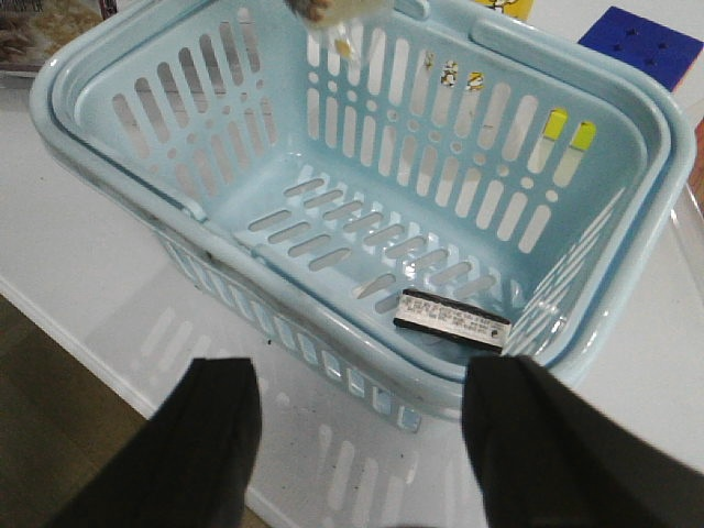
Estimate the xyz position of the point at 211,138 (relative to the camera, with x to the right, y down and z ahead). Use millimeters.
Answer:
(-105, -87, 418)

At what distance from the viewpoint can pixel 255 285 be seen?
23.1 cm

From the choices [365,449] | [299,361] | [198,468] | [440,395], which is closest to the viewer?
[198,468]

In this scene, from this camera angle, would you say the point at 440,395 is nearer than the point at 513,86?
Yes

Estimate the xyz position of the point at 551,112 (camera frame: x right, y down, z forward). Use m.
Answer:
(0.125, -0.085, 0.336)

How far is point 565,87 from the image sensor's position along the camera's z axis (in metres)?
0.32

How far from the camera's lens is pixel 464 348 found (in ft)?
1.22

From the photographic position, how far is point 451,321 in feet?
1.18

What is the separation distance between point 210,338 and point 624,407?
0.999 feet

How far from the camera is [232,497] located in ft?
0.28

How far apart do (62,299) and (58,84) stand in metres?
0.20

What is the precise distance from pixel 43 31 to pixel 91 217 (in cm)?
20.1

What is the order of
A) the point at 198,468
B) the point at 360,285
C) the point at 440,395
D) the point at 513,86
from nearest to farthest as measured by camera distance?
the point at 198,468 → the point at 440,395 → the point at 513,86 → the point at 360,285

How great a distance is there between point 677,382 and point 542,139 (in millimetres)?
208

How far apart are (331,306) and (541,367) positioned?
0.428 feet

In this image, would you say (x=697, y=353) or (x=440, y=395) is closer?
(x=440, y=395)

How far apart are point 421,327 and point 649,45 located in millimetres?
328

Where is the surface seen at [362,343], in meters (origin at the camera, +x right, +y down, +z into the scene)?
(0.006, 0.036, 0.212)

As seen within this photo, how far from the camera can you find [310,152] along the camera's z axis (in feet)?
1.64

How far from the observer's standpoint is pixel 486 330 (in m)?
0.35

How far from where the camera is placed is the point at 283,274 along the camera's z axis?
0.23 m

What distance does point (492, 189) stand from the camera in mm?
404

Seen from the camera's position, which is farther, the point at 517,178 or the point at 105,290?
the point at 105,290
